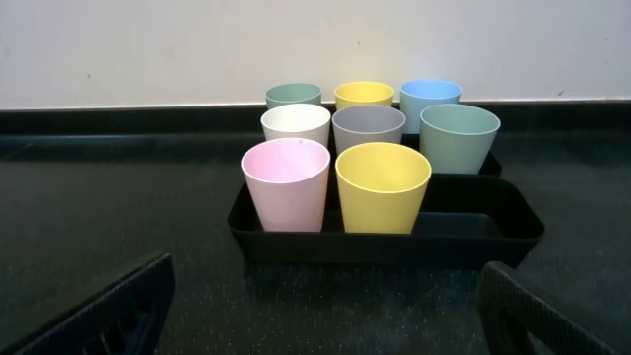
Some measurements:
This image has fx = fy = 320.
**How far does the camera sit from point (x=604, y=201)?**
0.343 m, roughly.

**Camera distance of point (x=167, y=138)?**
Maybe 0.534 m.

**Let me know the depth of the pink cup at pixel (x=286, y=185).**
Estimated at 0.248 m.

**Compared with point (x=625, y=189), is point (x=585, y=56) closer to the camera? Return a boolean.**
False

